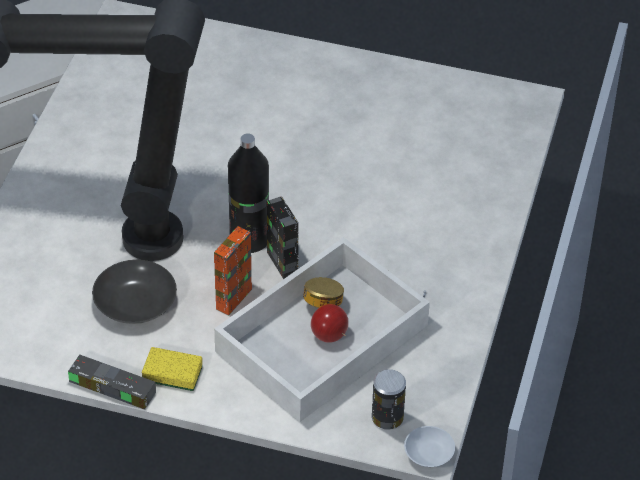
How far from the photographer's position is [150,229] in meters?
4.315

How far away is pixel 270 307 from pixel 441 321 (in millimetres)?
369

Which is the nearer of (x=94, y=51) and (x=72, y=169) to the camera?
(x=94, y=51)

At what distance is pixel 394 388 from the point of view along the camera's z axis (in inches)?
155.95

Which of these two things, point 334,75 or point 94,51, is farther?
point 334,75

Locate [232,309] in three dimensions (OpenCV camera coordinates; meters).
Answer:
(-0.188, 0.150, 4.250)

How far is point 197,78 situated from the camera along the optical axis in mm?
4759

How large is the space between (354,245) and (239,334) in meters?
0.326

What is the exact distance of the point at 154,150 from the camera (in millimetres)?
4133

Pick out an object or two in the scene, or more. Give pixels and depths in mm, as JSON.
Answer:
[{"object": "box", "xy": [233, 270], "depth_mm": 4168}, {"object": "can", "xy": [323, 292], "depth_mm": 4200}]

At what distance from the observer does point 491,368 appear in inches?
205.89

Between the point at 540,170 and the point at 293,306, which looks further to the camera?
the point at 540,170

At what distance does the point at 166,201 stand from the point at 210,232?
21.1 cm

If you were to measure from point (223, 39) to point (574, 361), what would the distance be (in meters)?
1.287

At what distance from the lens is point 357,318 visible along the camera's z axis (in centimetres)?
424.3

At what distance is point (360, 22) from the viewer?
20.252 ft

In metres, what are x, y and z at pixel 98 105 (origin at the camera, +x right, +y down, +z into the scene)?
(-0.526, -0.320, 4.690)

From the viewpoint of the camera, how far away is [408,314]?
4.157 metres
